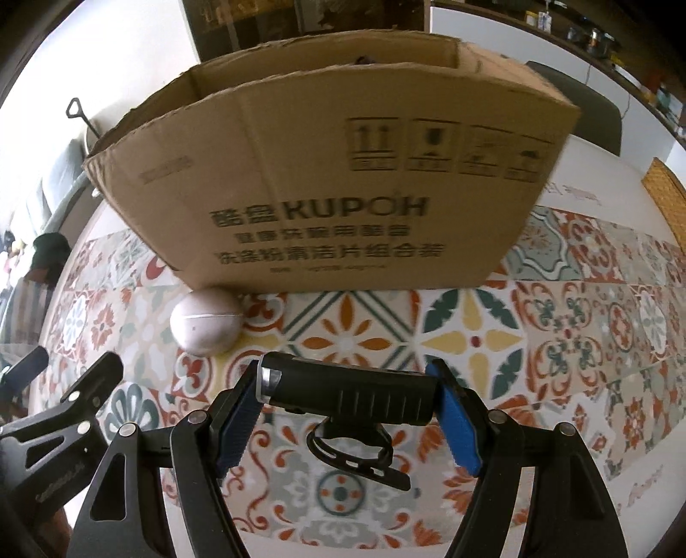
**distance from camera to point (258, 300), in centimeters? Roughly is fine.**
approximately 20 centimeters

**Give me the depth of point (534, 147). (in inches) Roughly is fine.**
approximately 3 inches

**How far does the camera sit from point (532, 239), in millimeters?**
approximately 207 millimeters

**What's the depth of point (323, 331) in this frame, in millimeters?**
approximately 181 millimeters

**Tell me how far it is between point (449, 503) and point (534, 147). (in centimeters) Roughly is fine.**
approximately 19 centimeters

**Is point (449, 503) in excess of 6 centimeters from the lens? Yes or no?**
yes

